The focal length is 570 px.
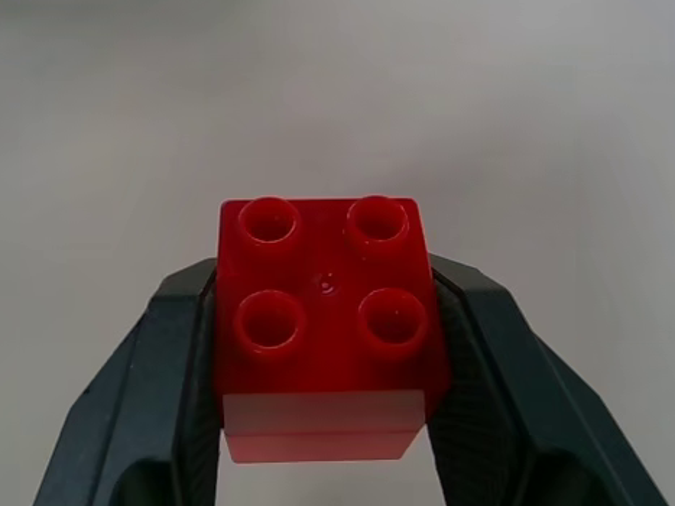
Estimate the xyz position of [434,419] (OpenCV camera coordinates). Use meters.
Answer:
(0.014, 0.024, 0.083)

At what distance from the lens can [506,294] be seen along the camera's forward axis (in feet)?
0.26

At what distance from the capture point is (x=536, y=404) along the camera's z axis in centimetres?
6.4

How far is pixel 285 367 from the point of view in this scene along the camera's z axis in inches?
2.99

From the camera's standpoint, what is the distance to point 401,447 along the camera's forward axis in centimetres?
9.1

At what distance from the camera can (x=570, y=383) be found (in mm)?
67

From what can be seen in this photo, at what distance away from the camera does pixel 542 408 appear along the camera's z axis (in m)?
0.06

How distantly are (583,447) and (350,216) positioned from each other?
1.61 inches

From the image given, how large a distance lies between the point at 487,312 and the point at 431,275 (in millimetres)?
12

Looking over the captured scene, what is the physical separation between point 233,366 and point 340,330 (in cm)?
1.5

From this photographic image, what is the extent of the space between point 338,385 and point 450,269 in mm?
25

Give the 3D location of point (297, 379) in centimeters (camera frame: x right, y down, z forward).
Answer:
(-0.6, 1.7, 7.5)

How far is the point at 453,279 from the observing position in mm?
82

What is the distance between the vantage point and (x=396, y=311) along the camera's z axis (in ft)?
0.26

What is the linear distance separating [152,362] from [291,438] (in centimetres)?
3.1

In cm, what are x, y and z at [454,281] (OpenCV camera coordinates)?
(1.6, 0.4, 8.2)

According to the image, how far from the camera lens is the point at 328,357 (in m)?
0.08
